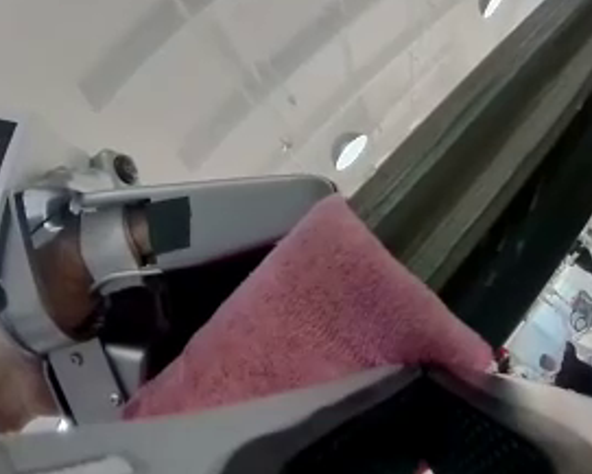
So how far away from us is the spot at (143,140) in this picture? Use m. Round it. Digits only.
3.1
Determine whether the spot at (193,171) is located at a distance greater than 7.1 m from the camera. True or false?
False.
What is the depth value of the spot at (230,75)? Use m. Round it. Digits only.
3.1
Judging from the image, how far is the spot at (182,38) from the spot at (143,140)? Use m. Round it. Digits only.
1.0
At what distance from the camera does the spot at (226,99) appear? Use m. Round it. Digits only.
3.3
